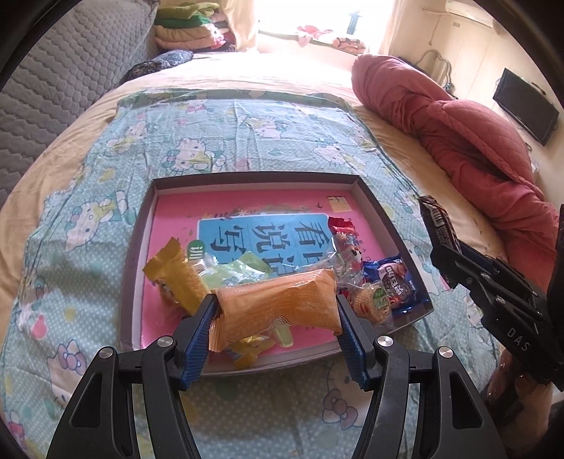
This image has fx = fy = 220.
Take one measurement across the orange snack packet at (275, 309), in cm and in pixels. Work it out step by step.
Real size: about 5.8 cm
Edge pixels: (216, 318), (336, 300)
Size in pixels = sqrt((336 - 216)^2 + (318 - 300)^2) = 121 px
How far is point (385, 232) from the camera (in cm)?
26.6
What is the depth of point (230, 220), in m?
0.254
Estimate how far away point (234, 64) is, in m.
0.801
